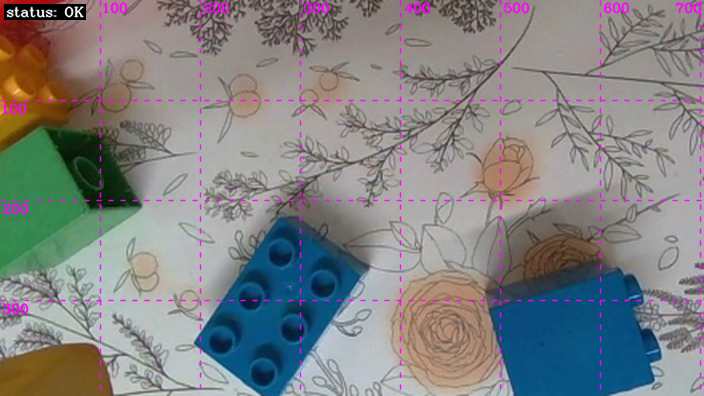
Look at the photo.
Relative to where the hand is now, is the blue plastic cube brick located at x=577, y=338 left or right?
right
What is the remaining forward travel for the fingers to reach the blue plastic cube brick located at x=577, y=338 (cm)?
6.2
